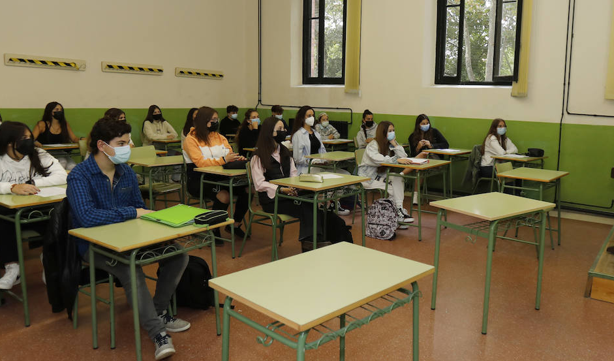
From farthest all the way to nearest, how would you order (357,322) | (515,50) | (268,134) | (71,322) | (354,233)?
1. (515,50)
2. (354,233)
3. (268,134)
4. (71,322)
5. (357,322)

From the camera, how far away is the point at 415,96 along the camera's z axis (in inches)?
279

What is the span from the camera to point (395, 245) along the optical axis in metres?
4.53

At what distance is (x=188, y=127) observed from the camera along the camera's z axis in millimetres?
7192

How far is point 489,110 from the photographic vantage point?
20.9ft

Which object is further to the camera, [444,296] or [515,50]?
[515,50]

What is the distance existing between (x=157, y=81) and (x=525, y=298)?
20.7 ft

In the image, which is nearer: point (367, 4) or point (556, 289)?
point (556, 289)

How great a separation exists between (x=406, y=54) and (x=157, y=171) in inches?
147

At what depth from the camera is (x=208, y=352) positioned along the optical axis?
2670mm

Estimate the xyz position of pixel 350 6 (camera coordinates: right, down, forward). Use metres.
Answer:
(0.67, -2.68, 7.62)

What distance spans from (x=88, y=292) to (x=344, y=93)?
218 inches

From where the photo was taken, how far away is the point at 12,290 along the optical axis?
3.61 meters

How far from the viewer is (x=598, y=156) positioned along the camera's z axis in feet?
18.1

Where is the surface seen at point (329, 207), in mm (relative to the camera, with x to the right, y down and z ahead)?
(204, 234, 4406)

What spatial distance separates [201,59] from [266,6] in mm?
1519

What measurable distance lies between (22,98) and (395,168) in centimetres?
457

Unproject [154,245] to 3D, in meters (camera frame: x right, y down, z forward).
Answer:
(-0.75, 0.32, 2.59)

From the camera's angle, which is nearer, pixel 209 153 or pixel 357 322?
pixel 357 322

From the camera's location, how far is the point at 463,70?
22.1 ft

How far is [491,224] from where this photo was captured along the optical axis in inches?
105

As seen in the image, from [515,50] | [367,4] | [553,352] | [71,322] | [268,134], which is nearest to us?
[553,352]

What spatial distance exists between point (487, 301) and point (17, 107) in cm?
596
